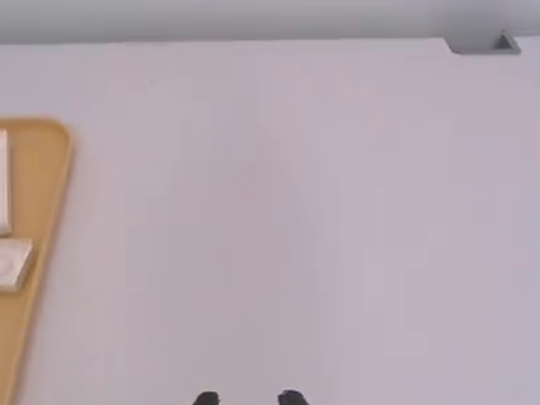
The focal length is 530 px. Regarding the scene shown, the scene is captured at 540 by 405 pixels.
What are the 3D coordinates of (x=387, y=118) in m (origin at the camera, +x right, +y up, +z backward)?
(0.095, 0.067, -0.432)

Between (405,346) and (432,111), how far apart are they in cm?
22.1

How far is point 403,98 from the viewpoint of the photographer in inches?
17.78

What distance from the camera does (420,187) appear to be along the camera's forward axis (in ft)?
1.25

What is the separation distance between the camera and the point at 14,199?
0.35 metres

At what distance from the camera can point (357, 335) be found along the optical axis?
0.29 m

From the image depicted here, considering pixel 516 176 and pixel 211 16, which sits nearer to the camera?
pixel 516 176

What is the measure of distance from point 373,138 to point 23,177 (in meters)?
0.26

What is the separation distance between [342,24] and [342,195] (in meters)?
0.23

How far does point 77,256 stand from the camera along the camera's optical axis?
0.32 metres

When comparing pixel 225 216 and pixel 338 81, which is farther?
pixel 338 81

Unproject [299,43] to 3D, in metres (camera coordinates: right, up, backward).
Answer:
(0.027, 0.150, -0.506)

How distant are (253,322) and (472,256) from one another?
5.83 inches

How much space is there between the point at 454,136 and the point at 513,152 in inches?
1.76

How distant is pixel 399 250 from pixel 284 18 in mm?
284

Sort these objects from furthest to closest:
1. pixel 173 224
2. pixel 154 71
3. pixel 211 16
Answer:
pixel 211 16, pixel 154 71, pixel 173 224

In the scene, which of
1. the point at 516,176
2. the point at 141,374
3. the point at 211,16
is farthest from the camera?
the point at 211,16

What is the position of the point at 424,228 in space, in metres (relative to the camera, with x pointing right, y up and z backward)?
(0.102, -0.018, -0.353)

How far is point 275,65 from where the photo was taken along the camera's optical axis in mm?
478

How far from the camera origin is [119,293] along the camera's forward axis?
0.31 m

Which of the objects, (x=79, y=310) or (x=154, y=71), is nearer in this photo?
(x=79, y=310)

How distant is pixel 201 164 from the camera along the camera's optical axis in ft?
1.26

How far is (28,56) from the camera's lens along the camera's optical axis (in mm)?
473
